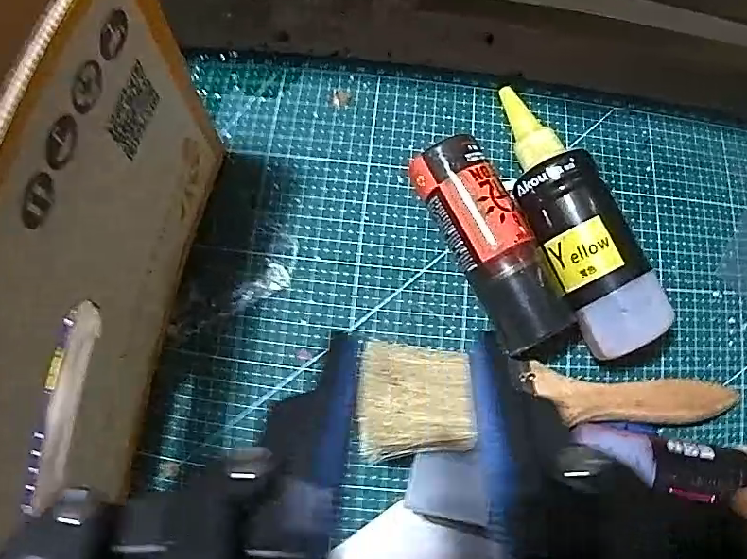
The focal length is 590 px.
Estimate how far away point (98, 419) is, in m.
0.18
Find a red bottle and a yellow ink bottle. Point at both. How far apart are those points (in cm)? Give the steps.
Red bottle: at (480, 232), depth: about 23.9 cm
Yellow ink bottle: at (575, 246), depth: about 23.7 cm
Offset in the image plane: about 4.0 cm
Depth offset = 23.9 - 23.7 = 0.2 cm
Total distance = sqrt(offset in the image plane^2 + depth offset^2) = sqrt(4.0^2 + 0.2^2) = 4.0 cm
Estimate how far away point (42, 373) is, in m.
0.14
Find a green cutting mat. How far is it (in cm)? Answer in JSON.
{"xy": [684, 176], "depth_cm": 29.4}
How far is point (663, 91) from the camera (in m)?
0.31
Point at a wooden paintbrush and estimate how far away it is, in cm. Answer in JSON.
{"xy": [419, 407], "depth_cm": 21.3}
